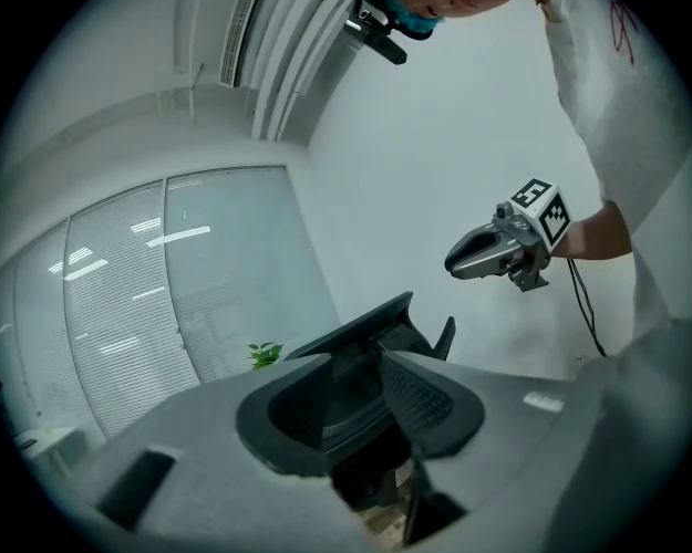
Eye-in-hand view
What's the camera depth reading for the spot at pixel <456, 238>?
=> 68.9 cm
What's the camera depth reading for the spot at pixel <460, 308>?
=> 74.6 cm
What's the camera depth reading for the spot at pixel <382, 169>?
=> 91.3 cm
